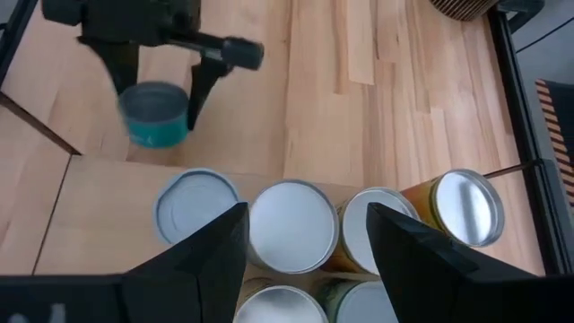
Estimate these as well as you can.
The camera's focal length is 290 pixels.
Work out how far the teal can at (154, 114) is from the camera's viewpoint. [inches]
Around 10.6 in

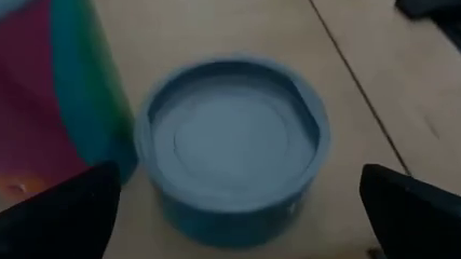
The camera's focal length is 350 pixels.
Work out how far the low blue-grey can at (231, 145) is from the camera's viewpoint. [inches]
Around 4.8 in

